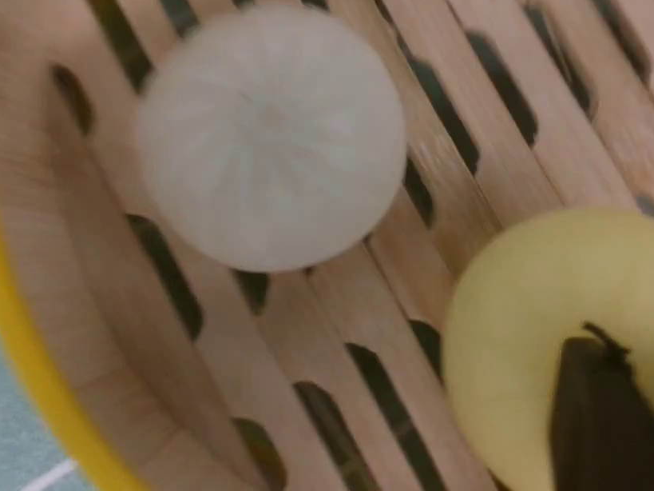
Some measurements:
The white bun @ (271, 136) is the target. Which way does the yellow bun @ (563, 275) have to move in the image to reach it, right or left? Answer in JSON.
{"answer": "left"}
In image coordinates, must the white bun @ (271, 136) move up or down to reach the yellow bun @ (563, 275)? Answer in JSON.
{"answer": "down"}
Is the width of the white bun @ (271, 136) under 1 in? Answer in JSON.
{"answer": false}
